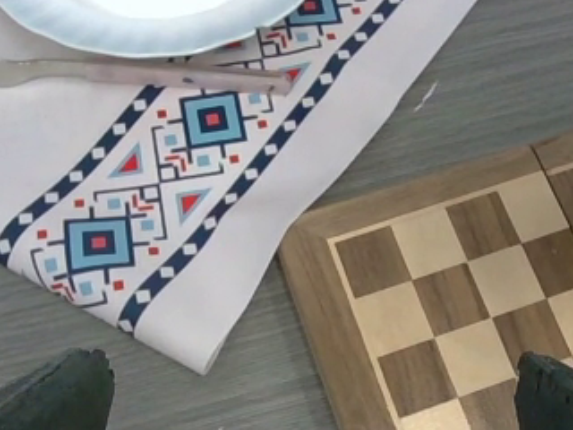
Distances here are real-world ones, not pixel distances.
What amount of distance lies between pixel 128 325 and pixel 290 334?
0.266ft

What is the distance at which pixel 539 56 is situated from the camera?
42.0cm

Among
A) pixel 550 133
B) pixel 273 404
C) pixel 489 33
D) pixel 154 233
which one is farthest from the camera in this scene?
pixel 489 33

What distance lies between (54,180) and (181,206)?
0.231 feet

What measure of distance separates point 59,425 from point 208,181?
27.4cm

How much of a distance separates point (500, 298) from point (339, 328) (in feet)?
0.26

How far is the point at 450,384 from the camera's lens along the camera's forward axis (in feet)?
1.05

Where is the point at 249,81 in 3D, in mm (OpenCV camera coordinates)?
(-20, -74, 405)

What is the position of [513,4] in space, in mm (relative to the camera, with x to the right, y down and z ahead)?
(139, -128, 435)

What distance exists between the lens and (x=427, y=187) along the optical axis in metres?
0.36

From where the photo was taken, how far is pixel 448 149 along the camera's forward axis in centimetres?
39.7

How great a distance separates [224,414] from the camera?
1.123ft

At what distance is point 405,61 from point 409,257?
0.13 meters

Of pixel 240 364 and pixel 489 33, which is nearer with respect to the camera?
pixel 240 364

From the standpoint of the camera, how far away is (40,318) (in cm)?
36.4

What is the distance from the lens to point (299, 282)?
13.54 inches

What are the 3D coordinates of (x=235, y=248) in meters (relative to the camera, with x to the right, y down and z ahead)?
(-0.026, 0.017, 0.366)

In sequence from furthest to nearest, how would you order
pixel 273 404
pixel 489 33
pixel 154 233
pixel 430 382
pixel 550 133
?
pixel 489 33, pixel 550 133, pixel 154 233, pixel 273 404, pixel 430 382

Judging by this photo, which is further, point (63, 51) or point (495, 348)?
point (63, 51)

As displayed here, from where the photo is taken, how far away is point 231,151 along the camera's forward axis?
0.40 m

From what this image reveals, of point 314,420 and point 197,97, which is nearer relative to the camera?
point 314,420

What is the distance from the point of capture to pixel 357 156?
393mm

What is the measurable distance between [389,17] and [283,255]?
0.560 feet
